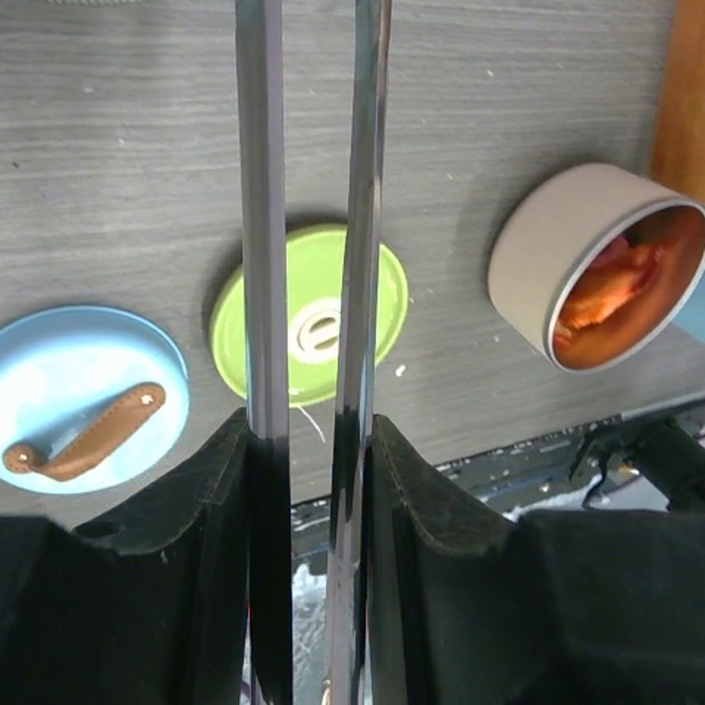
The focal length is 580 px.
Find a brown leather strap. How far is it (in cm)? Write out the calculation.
Location: (143, 400)
Edge pixels: (17, 474), (161, 404)
Span in pixels = sqrt((161 - 17)**2 + (474 - 404)**2) = 160 px
True span ~ 7.6 cm
Distance = focal length * true span / span in pixels = 580 * 7.6 / 160 = 27.6 cm
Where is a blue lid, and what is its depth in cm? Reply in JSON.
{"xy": [47, 373], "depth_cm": 25.8}
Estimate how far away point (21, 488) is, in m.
0.291
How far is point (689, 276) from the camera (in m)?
0.351
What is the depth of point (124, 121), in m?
0.229
